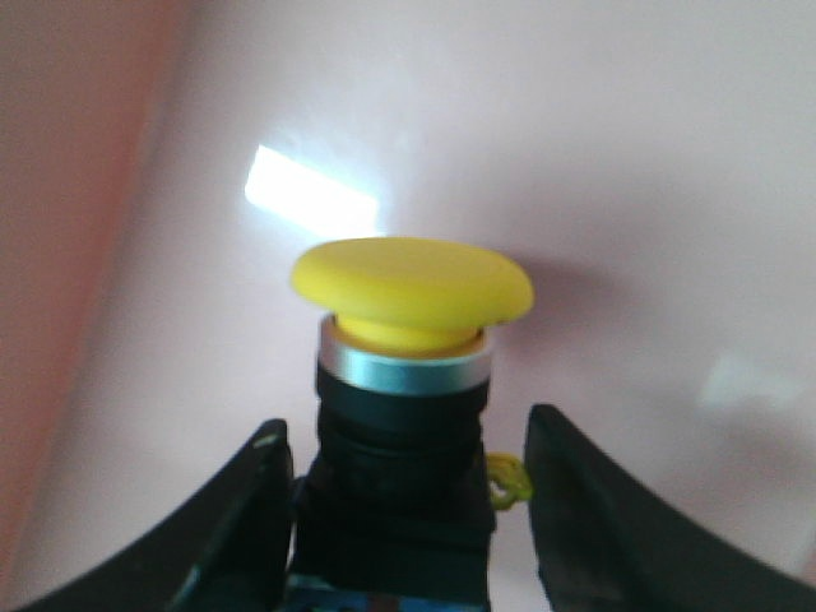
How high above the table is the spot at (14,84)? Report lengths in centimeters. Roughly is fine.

Its height is 2cm.

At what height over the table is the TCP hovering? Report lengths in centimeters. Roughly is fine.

I'd estimate 5cm.

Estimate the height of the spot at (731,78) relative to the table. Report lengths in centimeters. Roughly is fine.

It's 0cm up.

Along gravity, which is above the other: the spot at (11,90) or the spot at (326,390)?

It's the spot at (326,390).

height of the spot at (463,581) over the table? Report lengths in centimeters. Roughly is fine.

It's 7cm up.

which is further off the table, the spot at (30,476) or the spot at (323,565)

It's the spot at (323,565).

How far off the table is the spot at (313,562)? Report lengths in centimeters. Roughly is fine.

It's 7cm up.

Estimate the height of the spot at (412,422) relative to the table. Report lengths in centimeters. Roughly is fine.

It's 7cm up.

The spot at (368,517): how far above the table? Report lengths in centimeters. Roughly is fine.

Its height is 7cm.

